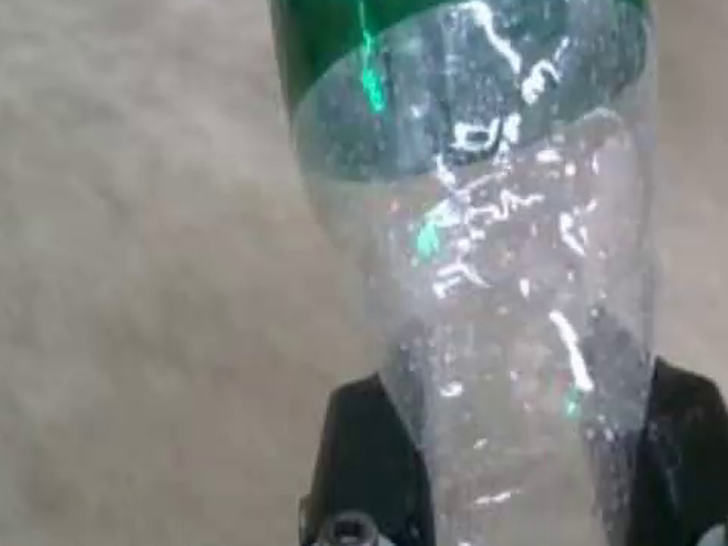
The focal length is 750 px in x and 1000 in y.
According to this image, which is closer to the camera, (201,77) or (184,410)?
(184,410)

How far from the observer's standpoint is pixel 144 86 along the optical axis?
298 mm

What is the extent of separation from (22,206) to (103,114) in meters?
0.039

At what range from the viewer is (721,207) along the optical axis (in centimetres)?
34.8

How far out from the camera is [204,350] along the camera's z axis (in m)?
0.264

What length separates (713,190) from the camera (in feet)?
1.150

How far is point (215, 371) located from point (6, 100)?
0.104m

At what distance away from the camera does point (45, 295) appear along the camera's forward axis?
259 millimetres

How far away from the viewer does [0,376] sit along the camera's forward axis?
0.246m

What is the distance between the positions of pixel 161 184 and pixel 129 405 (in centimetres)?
6.5

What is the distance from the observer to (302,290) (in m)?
0.281

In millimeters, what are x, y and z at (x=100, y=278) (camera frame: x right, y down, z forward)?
(-88, 2, 266)

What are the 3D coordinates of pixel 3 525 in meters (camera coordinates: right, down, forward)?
(-0.107, 0.057, 0.230)

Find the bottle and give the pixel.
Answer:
[500, 338]

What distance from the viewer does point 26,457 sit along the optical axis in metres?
0.238

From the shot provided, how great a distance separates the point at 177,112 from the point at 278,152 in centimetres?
3.9
